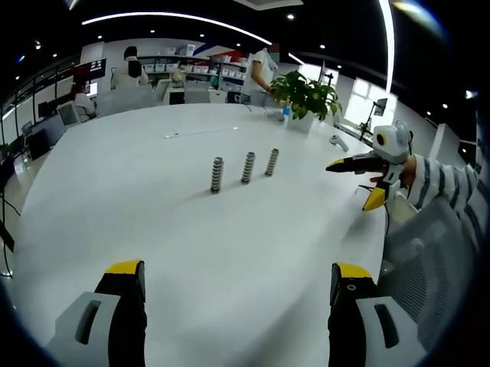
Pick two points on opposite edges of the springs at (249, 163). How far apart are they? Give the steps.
True span ≈ 5.9 cm
Edge pixels: (244, 184), (252, 152)
Span in the image = √((252 − 244)² + (184 − 152)²) = 33 px
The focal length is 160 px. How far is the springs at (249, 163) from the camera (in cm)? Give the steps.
Depth = focal length × true span ÷ span in the image = 160 × 5.9 ÷ 33 = 28.6 cm
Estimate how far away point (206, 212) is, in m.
0.220
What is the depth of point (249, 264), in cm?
16.7
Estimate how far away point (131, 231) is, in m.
0.166
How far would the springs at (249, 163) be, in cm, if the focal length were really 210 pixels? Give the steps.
Depth = focal length × true span ÷ span in the image = 210 × 5.9 ÷ 33 = 37.5 cm
